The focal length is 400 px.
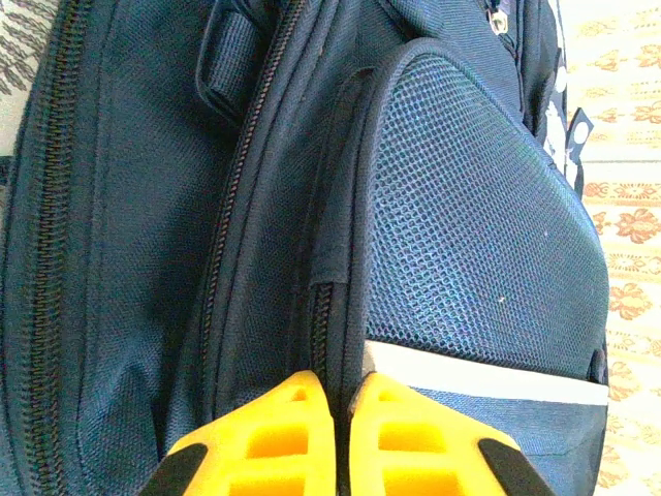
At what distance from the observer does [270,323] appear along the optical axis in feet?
0.366

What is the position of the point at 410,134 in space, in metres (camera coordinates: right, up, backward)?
(0.021, 0.032, -0.113)

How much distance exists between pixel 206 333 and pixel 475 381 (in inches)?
3.42

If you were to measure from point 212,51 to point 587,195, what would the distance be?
2.825 ft

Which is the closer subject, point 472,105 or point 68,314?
point 68,314

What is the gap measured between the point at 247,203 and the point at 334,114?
3.8 centimetres

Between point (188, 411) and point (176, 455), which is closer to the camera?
point (176, 455)

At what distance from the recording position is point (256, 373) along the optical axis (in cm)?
10.9

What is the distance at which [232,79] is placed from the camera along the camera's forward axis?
120mm

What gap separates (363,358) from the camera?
9.9 centimetres

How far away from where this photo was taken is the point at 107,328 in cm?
10.4

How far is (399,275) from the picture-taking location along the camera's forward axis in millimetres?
110

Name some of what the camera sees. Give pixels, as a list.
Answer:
- mesh pocket (475, 206)

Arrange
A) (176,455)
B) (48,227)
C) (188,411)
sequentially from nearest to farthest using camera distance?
(176,455) < (48,227) < (188,411)

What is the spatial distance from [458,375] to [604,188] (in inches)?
32.63

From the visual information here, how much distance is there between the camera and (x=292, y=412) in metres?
0.073

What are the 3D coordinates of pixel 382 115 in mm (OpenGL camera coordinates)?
(13, 35, -107)

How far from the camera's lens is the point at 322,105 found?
12.0 cm
